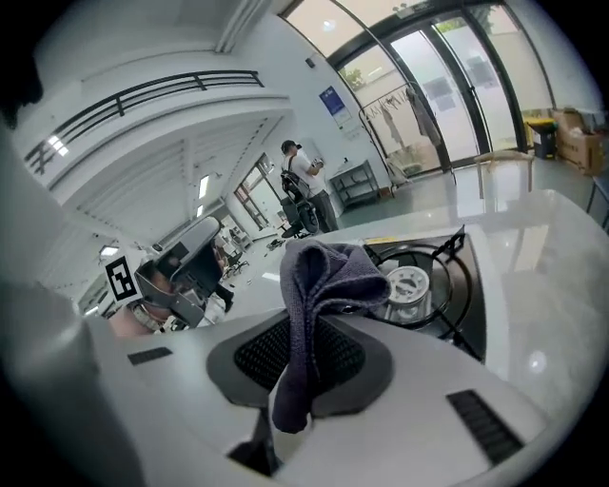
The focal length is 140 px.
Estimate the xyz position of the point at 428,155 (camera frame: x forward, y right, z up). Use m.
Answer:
(1.731, 2.008, 1.364)

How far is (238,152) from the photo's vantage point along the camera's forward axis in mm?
3283

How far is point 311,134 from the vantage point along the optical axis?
238.4 cm

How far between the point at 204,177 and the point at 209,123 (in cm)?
150.5

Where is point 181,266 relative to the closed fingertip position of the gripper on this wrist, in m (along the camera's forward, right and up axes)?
(0.044, -0.152, 0.017)

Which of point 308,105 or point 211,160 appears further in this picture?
point 211,160

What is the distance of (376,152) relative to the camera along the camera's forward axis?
6.633 feet

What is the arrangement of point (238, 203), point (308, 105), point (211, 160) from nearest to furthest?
point (308, 105), point (211, 160), point (238, 203)

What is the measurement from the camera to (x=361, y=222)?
2096 mm

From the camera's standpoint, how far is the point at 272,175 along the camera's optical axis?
3.08 meters

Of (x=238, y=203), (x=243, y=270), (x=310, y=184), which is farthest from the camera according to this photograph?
(x=238, y=203)

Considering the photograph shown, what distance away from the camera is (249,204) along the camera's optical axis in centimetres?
508.8

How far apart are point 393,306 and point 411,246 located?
116 millimetres

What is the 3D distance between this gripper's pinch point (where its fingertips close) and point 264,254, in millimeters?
4466

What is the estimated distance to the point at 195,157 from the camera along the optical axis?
2189mm

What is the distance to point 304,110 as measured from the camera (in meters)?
2.12

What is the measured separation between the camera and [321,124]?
7.090 feet

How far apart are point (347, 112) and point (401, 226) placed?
8.045ft

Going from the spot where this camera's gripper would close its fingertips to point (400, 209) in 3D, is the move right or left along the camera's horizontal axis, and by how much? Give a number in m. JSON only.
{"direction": "right", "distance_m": 1.301}

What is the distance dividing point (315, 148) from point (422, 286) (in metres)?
2.95

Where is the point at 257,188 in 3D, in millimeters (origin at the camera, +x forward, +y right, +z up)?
(4635, -1627, 1710)

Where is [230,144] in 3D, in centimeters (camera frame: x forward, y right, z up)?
(265.9, -165.2, 210.7)

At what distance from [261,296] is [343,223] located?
2.13m

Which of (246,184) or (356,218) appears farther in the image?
(246,184)

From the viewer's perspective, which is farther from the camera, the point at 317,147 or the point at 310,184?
the point at 317,147

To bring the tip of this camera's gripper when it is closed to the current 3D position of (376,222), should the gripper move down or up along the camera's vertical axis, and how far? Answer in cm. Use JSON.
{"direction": "up", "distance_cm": 11.8}

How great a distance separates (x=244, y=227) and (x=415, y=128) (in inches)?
225.97
